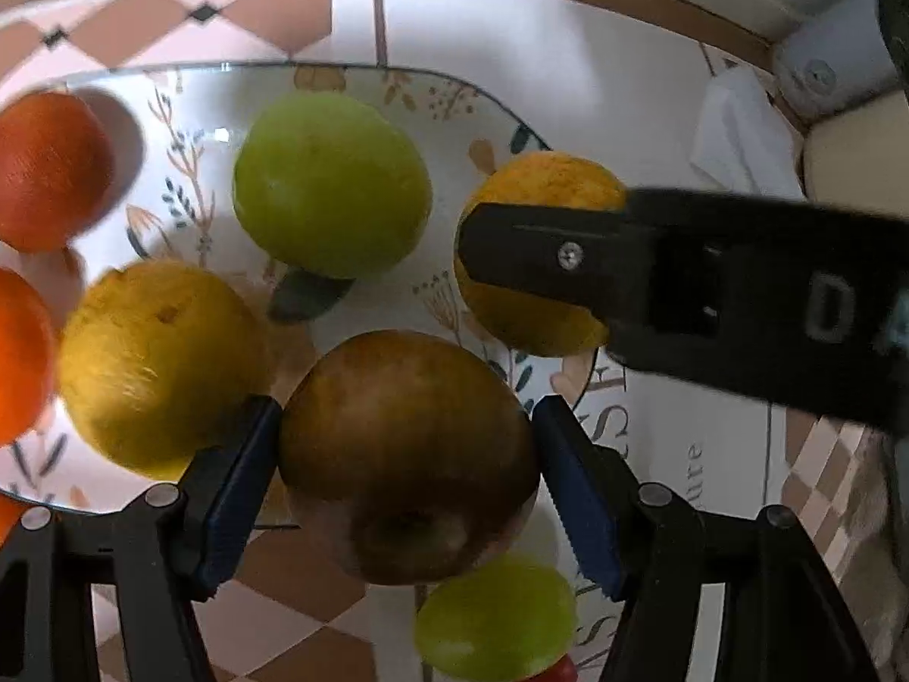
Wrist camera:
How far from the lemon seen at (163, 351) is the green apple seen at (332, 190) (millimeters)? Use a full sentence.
The distance separating the green apple seen at (332, 190) and the lemon seen at (163, 351) is roughly 58 mm.
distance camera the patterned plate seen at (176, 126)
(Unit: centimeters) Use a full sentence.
Seen from the camera, the patterned plate seen at (176, 126) lies at a depth of 15.3 cm.
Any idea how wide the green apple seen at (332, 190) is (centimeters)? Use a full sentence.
The green apple seen at (332, 190) has a width of 5.6 cm.
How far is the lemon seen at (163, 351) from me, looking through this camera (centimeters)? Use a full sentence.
Along the camera's viewing axis, the lemon seen at (163, 351) is 9.6 cm out.
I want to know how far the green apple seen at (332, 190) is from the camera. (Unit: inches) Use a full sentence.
From the viewpoint of this photo, the green apple seen at (332, 190) is 4.6 in away.
